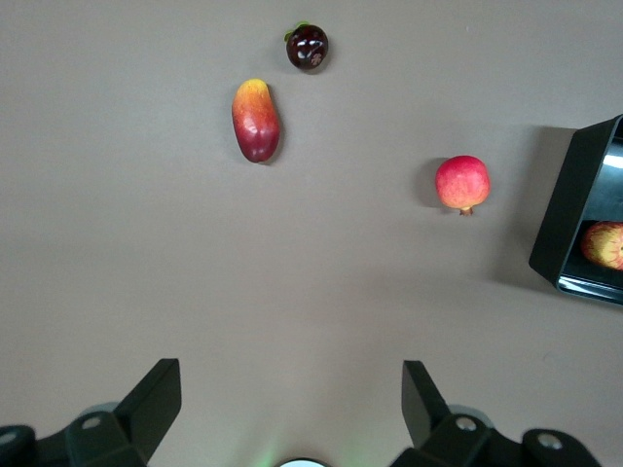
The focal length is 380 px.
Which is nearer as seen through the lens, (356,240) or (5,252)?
(356,240)

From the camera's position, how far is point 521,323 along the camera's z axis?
2.061 ft

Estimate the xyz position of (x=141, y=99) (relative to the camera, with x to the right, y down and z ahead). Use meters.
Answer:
(-0.282, -0.225, 0.610)

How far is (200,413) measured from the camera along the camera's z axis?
0.713m

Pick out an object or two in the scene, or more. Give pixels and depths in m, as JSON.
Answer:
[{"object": "box", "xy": [574, 203], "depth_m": 0.514}, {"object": "apple", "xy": [605, 244], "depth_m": 0.532}, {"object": "pomegranate", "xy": [461, 183], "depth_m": 0.524}]

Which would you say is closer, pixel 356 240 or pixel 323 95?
pixel 323 95

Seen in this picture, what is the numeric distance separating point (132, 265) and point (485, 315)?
0.616 meters

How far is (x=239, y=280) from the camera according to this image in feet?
2.152

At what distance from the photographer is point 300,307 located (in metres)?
0.656

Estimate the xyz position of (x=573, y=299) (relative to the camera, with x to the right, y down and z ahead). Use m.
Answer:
(0.427, 0.101, 0.616)

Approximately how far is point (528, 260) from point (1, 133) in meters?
0.908

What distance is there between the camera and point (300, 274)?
2.114 feet

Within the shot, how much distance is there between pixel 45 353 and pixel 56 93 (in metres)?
0.480

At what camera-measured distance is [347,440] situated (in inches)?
27.43

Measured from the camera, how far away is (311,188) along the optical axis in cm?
61.5

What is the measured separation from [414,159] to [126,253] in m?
0.518

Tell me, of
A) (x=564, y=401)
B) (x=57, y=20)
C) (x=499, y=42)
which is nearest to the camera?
(x=499, y=42)

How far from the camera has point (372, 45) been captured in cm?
56.6
